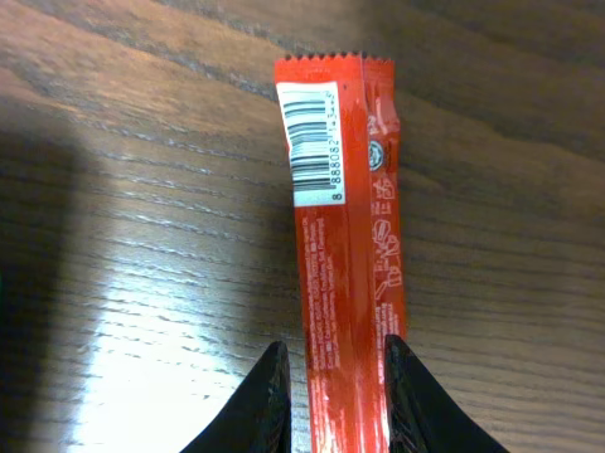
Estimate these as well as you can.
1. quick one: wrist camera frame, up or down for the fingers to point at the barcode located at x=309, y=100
Up.
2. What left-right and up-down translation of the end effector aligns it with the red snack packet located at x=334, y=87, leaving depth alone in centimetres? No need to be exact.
Right 0 centimetres / up 6 centimetres.
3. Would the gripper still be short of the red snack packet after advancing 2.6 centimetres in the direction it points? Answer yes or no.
Yes.
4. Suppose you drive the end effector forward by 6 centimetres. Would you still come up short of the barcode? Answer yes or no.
No.
